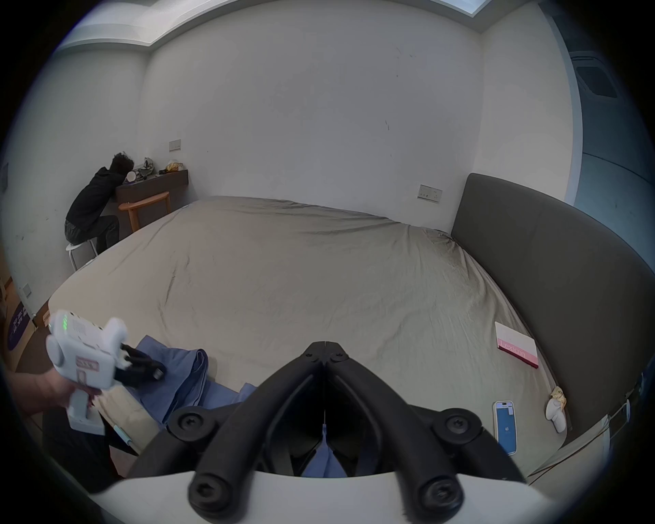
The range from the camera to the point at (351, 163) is 119 cm.
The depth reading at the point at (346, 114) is 102 cm.
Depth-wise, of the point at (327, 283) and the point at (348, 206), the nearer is the point at (327, 283).
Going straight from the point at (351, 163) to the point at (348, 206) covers 30 cm.
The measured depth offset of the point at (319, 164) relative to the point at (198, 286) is 71 cm.
